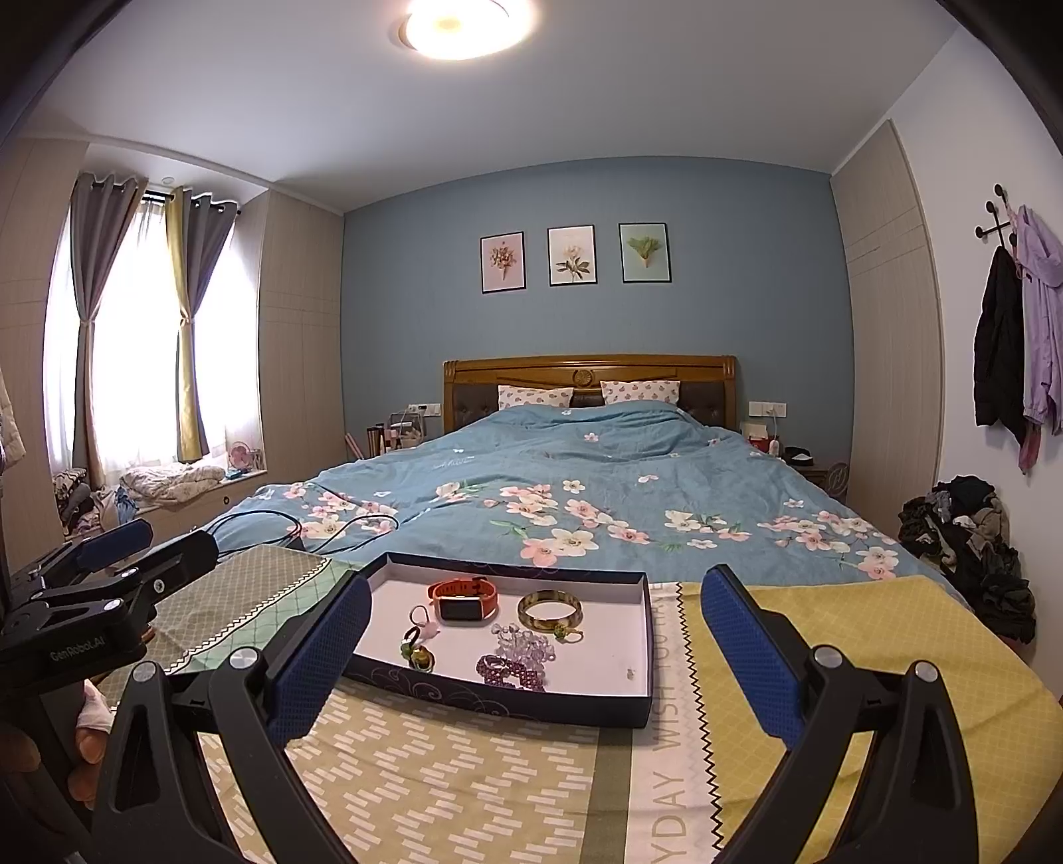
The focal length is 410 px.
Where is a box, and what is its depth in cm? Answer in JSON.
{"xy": [599, 679], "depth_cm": 28.5}
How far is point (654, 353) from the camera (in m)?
2.306
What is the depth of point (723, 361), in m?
2.162
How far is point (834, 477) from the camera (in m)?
2.083
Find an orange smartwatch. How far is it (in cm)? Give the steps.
Position in the image: (459, 607)
Edges: (429, 599), (497, 599)
Size in the image = 497 - 429 = 68 px
Real size ≈ 6.6 cm
Distance from the camera = focal length · real size / size in the image = 410 · 6.6 / 68 = 39.8 cm
